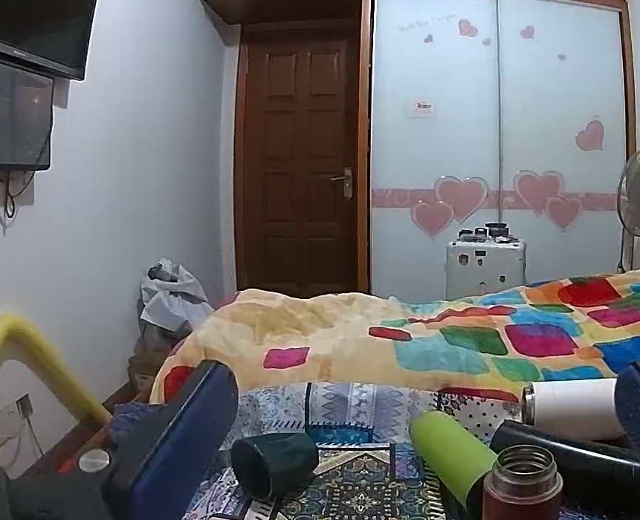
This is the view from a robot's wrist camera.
Of the spot at (114, 400) and the spot at (510, 217), the lower depth value goes to the spot at (114, 400).
When the spot at (403, 87) and the spot at (267, 201) are compared by distance to the camera, the closer is the spot at (403, 87).
Measured from the camera, the spot at (638, 94) is 196 centimetres away.
The spot at (368, 278) is at a depth of 242 centimetres.
